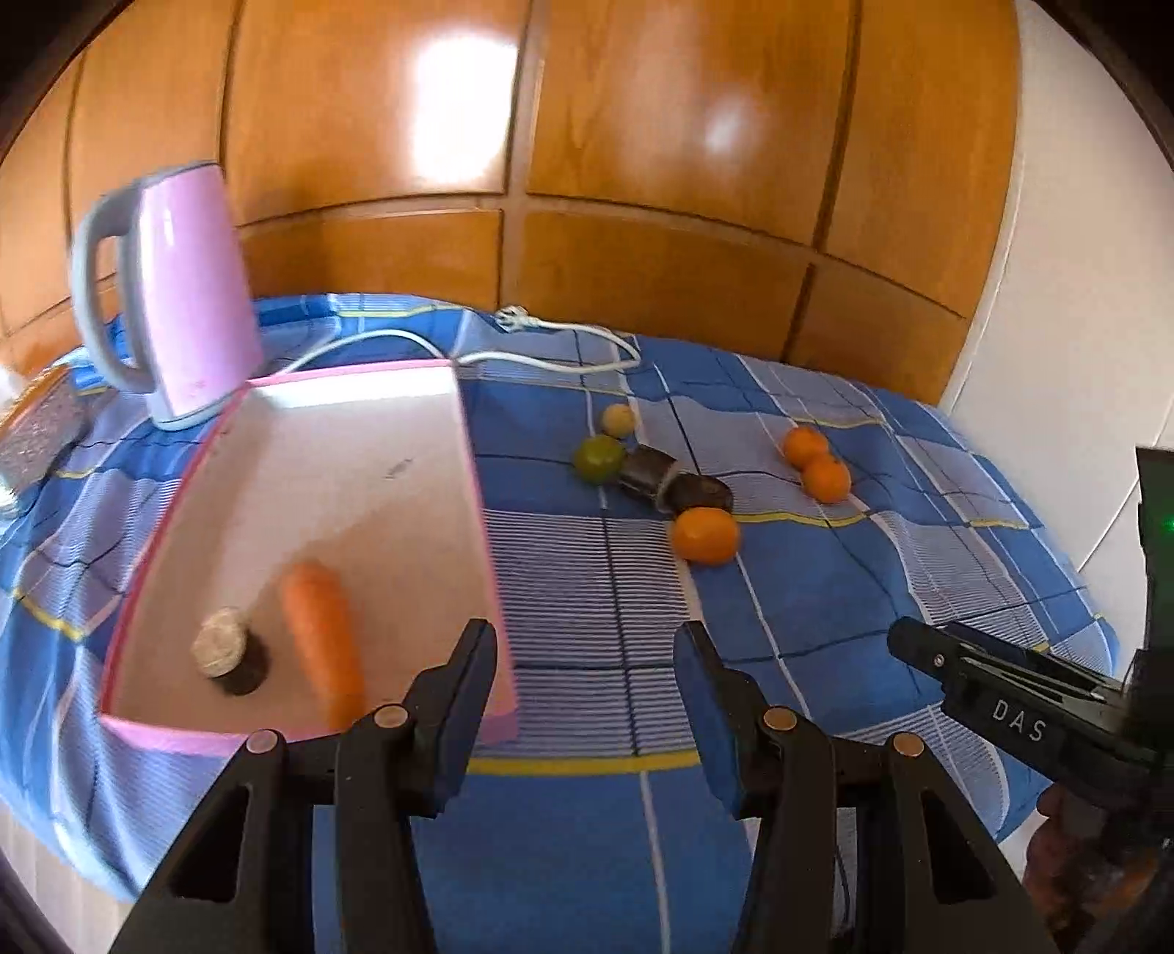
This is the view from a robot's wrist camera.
### How long would a straight line from the green fruit located at x=597, y=459 to the carrot located at x=323, y=638 be? I need it in cm. Answer in JSON.
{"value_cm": 19.3}

### How long would a straight line from the orange located at x=704, y=535 to the small yellowish fruit located at x=618, y=419 be? I need it in cm. Answer in JSON.
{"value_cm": 13.6}

### For my lab report, what is the width of the green fruit located at x=597, y=459? I need it in cm. Answer in JSON.
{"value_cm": 3.1}

### From this vantage point, how far off is the orange? I need it in cm. Answer in JSON.
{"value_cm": 24.0}

